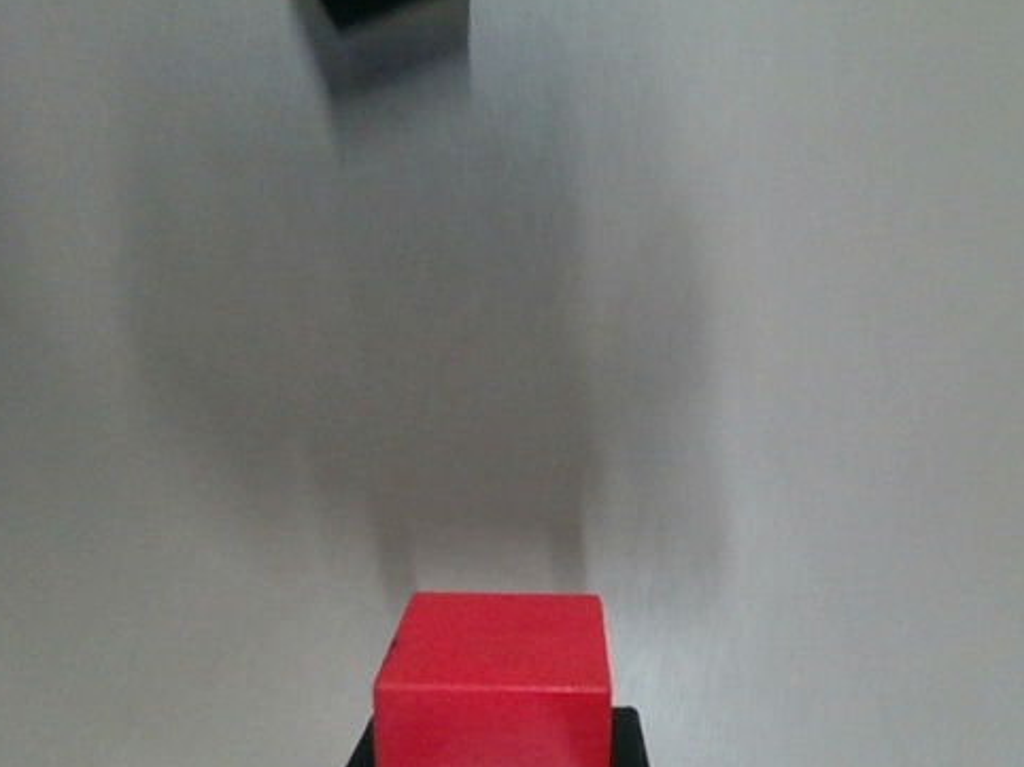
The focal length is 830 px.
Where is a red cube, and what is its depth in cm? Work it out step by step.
Pixel: (493, 700)
Edges: (374, 739), (608, 739)
Span in pixels = 608 − 374 = 234 px
Physical span ≈ 3.5 cm
Depth = focal length × physical span ÷ span in pixels = 830 × 3.5 ÷ 234 = 12.4 cm
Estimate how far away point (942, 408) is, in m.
0.204
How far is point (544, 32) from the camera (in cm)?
19.5
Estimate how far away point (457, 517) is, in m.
0.205
